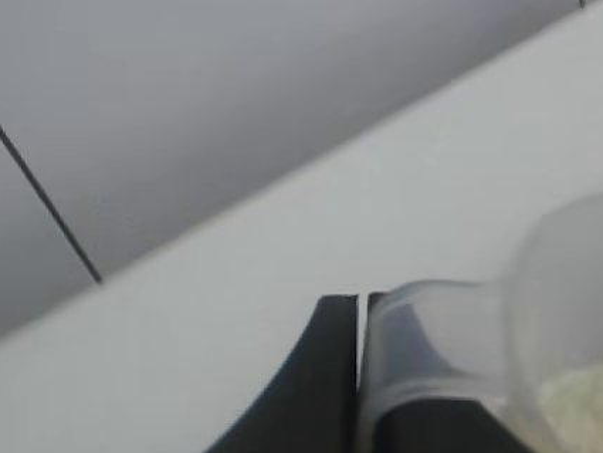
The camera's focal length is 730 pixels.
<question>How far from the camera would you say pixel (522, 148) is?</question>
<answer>That's 14.9in.</answer>
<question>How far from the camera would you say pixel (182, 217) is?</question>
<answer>That's 18.5in.</answer>
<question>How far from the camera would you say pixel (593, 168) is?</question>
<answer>That's 13.7in.</answer>
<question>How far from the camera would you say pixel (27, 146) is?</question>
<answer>That's 16.3in.</answer>
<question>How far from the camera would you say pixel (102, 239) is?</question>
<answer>That's 17.9in.</answer>
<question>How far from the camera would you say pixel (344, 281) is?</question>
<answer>That's 14.0in.</answer>
